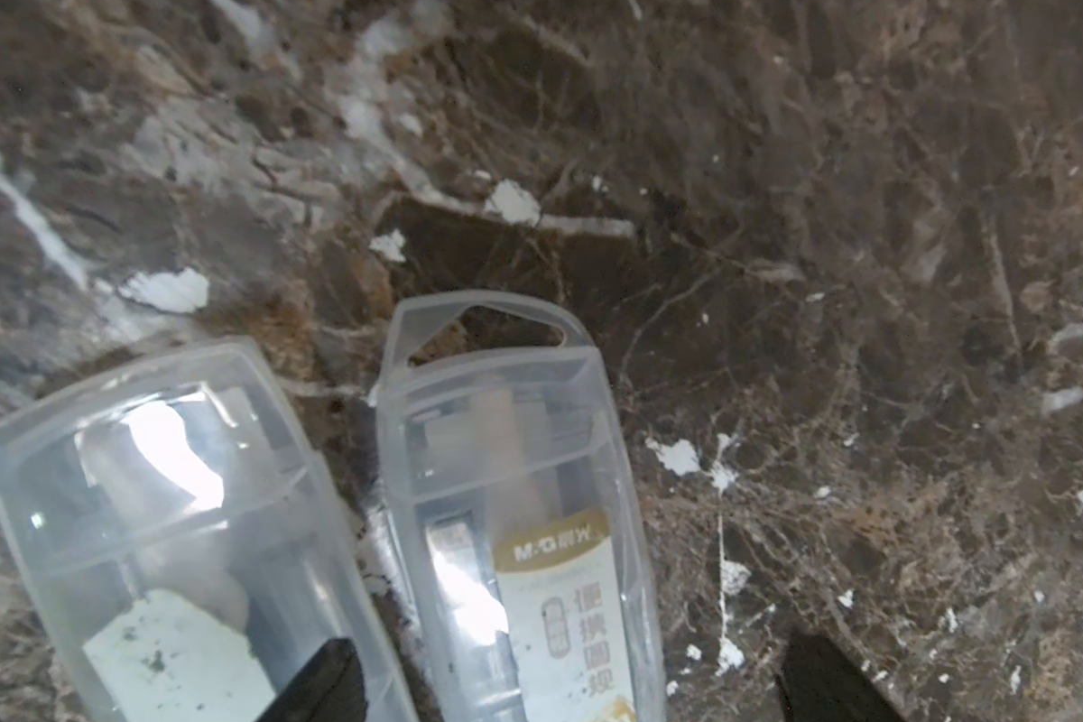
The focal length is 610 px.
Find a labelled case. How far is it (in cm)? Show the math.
Pixel: (528, 574)
Endpoints: (417, 607), (647, 560)
Apparent size = √((647 - 417)² + (607 - 560)²) = 235 px
Physical size ≈ 4.4 cm
Distance from the camera = focal length · physical size / apparent size = 610 · 4.4 / 235 = 11.4 cm
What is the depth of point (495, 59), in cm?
10.3
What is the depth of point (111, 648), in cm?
9.3
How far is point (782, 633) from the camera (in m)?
0.156
